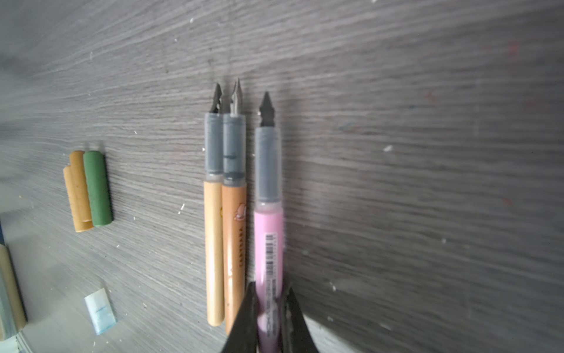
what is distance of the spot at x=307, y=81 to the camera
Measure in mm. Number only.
79
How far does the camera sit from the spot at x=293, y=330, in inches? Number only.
2.7
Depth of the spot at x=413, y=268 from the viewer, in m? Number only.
0.070
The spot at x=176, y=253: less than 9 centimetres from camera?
no
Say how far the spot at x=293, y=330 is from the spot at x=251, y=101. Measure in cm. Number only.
8.8
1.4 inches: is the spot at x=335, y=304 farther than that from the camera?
yes
